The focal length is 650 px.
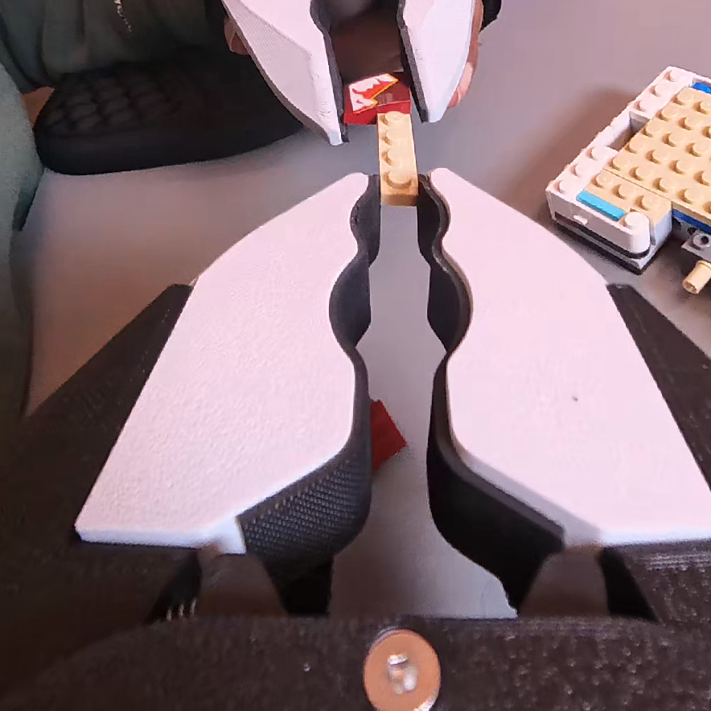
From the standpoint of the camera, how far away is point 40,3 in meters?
0.332

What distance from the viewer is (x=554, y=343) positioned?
0.085m

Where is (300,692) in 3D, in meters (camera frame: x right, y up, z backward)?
(-0.004, -0.024, -0.056)

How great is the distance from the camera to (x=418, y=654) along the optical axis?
58 mm

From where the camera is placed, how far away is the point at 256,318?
91mm

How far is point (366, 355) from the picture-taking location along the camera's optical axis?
0.715 feet

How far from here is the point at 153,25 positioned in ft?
0.999

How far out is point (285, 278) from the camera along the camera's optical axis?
9.7 cm

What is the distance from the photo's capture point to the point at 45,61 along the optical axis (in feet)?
1.168

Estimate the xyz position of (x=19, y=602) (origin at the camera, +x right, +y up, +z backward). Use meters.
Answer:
(-0.029, -0.020, -0.066)

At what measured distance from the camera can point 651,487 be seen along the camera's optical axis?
70 mm
